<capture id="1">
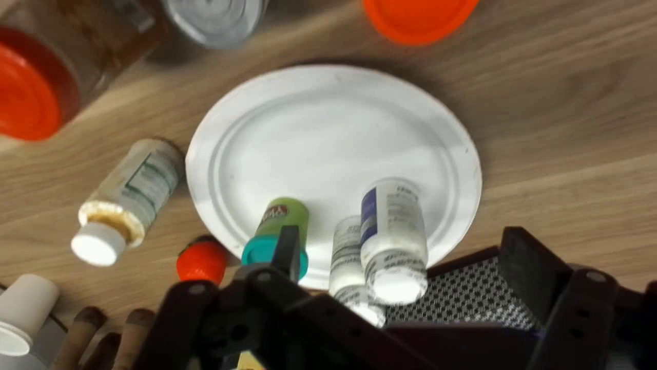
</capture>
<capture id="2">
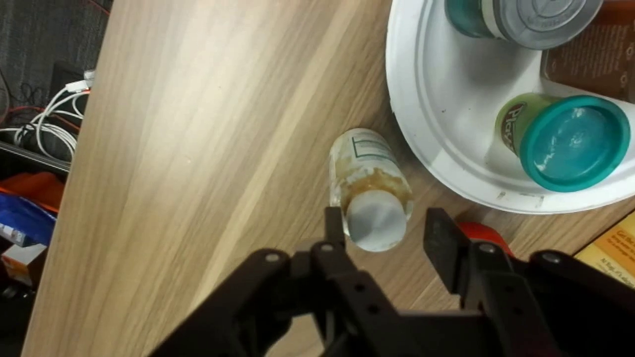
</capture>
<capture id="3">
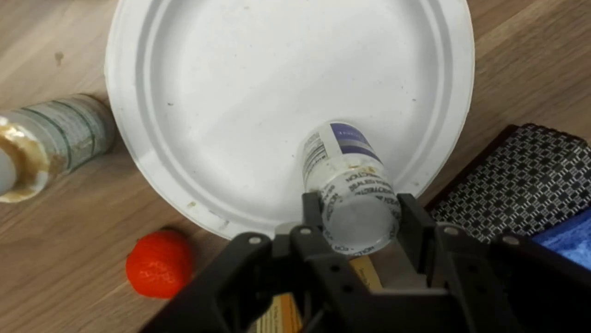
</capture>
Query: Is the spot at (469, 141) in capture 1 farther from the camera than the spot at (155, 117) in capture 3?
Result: Yes.
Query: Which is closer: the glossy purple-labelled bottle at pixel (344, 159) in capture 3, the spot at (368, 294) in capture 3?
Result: spot at (368, 294) in capture 3
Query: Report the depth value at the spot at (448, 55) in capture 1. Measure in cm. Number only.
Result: 22.9
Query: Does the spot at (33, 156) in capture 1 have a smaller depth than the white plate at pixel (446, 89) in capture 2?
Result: No.
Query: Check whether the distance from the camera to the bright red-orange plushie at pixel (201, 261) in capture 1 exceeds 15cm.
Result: Yes.
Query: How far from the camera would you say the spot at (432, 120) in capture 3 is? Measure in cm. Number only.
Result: 22.3
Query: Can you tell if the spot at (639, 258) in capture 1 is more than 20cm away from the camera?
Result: Yes.
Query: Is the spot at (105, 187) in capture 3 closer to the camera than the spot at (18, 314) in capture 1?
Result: Yes.
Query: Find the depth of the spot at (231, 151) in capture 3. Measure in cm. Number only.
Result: 23.3
